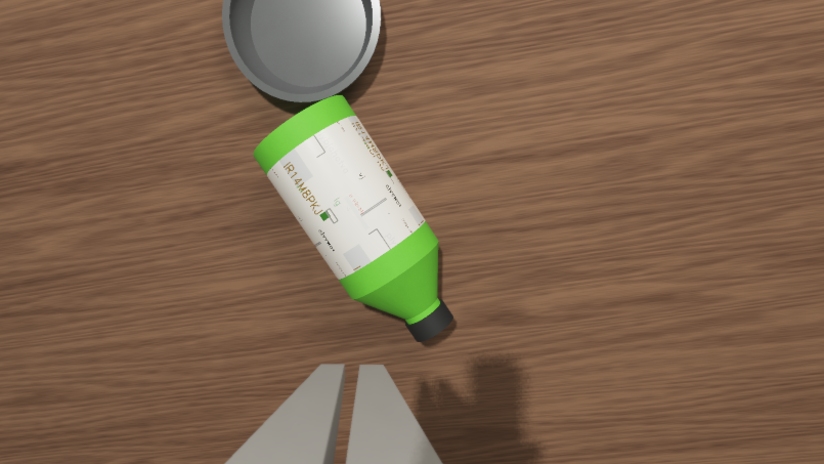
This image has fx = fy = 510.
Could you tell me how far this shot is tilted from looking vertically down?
9°
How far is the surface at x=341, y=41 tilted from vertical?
90°
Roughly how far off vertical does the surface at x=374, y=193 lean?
53°
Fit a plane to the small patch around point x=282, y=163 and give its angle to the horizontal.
25°
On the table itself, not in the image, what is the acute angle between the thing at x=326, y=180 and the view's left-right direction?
57°
